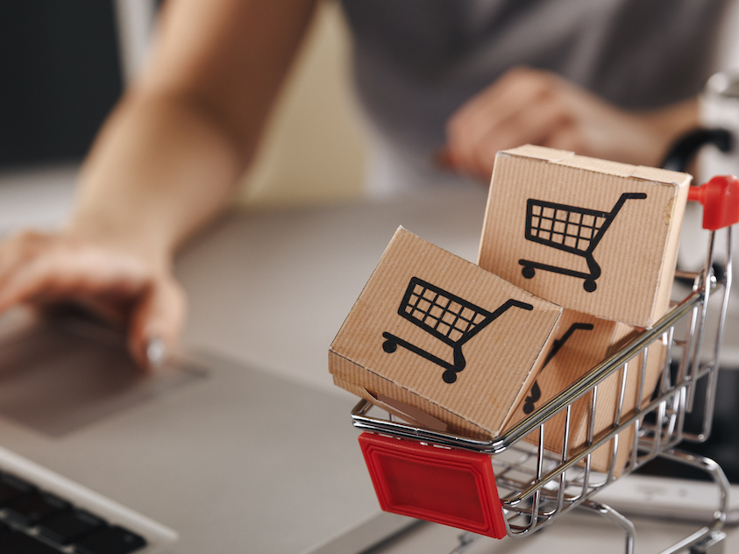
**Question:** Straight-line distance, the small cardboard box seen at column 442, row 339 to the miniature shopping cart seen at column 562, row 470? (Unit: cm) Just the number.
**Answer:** 4.1

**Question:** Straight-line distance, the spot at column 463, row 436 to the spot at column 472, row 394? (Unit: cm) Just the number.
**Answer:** 1.0

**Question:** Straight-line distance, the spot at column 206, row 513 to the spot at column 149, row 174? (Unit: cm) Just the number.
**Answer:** 29.9

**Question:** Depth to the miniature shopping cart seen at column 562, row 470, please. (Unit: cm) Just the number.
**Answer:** 33.8

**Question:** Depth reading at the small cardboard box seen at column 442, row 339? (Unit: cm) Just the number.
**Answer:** 33.0

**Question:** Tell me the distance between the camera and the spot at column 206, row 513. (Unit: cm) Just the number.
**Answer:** 43.0

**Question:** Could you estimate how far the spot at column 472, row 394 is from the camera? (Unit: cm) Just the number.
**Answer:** 32.4

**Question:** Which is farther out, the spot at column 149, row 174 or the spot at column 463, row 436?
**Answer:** spot at column 149, row 174

